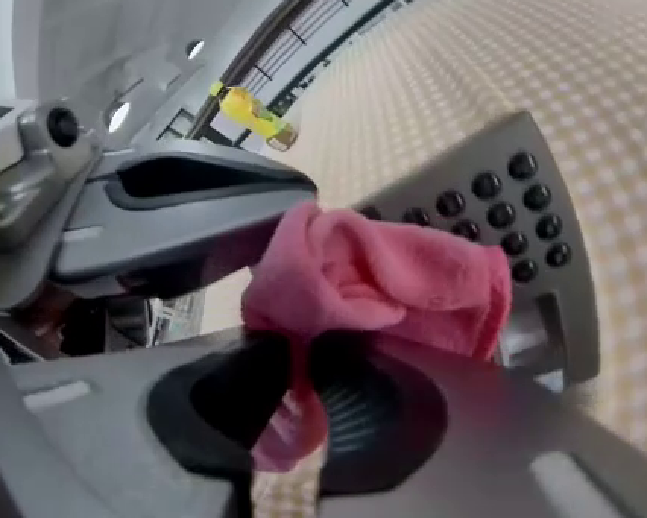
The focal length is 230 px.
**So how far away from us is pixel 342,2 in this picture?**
That's 342.7 centimetres.

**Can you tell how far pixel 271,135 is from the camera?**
The camera is 47.6 centimetres from pixel 271,135.

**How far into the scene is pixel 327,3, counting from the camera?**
That's 343.3 centimetres.

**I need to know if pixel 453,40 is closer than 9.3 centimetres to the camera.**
nope

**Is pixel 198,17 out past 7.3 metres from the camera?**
nope

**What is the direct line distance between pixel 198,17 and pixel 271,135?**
Best guess: 640.0 centimetres.

